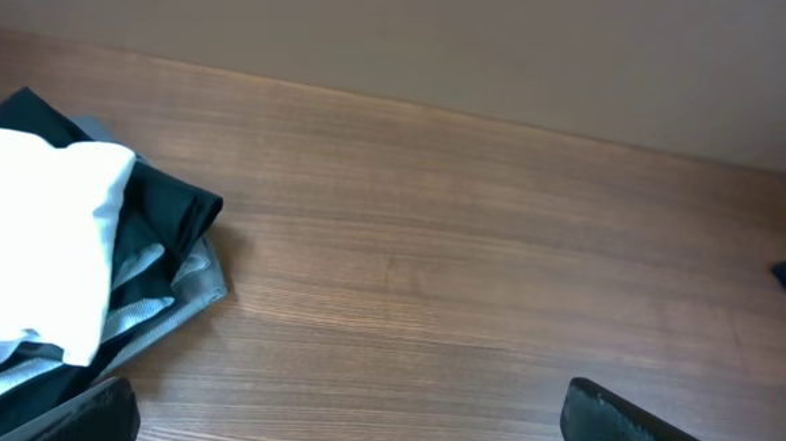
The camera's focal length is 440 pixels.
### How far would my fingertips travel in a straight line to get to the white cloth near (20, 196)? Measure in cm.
The gap is 37.8 centimetres.

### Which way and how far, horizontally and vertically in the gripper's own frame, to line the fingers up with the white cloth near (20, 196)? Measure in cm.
It's 26.9 centimetres left and 4.8 centimetres down in the gripper's frame.

